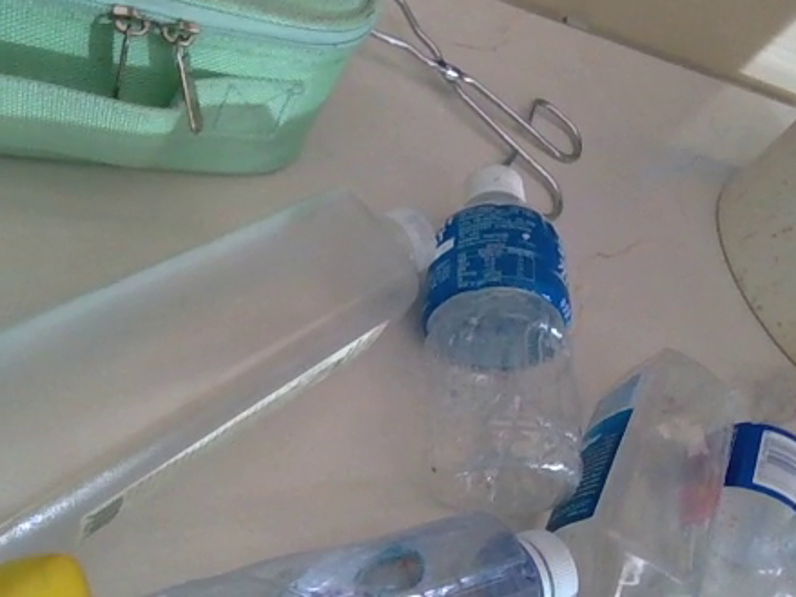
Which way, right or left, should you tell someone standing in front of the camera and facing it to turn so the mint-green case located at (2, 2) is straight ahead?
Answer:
right
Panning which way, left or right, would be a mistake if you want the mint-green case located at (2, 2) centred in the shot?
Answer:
right
